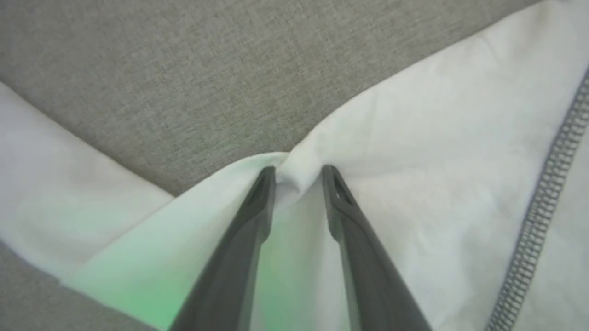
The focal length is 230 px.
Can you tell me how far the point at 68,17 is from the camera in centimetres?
8.5

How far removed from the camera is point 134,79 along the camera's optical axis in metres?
0.088

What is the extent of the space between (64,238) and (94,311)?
39 mm

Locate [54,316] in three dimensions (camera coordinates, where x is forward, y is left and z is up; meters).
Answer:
(0.103, 0.122, -0.082)

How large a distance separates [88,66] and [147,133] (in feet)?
0.113

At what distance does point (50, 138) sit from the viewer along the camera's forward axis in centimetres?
9.2

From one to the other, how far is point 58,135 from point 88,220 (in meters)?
0.039

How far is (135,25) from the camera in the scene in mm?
84

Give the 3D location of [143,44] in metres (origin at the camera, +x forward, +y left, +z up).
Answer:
(0.085, 0.059, 0.044)

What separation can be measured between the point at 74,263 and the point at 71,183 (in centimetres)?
4.0

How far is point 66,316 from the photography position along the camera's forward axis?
0.103 meters

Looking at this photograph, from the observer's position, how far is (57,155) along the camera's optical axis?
0.093 meters

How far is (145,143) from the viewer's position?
9.5cm

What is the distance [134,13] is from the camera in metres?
0.083

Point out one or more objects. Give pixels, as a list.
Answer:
- garment (437, 183)
